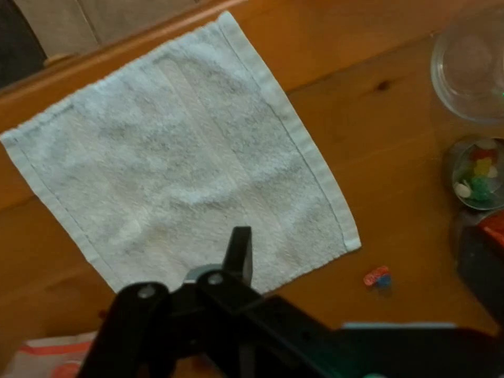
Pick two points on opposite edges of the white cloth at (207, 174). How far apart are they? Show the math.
Actual size ≈ 23.0 cm
Opposite edges: (79, 247), (301, 122)
Size in the image = √((301 - 79)² + (247 - 122)²) = 255 px
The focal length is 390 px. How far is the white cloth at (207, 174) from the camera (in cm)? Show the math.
Distance from the camera = focal length · actual size / size in the image = 390 · 23.0 / 255 = 35.2 cm
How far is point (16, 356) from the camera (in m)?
0.34
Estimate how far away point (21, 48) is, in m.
1.13
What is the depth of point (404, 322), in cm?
38.0
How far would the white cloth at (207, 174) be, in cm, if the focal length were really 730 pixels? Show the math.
Distance from the camera = focal length · actual size / size in the image = 730 · 23.0 / 255 = 65.8 cm
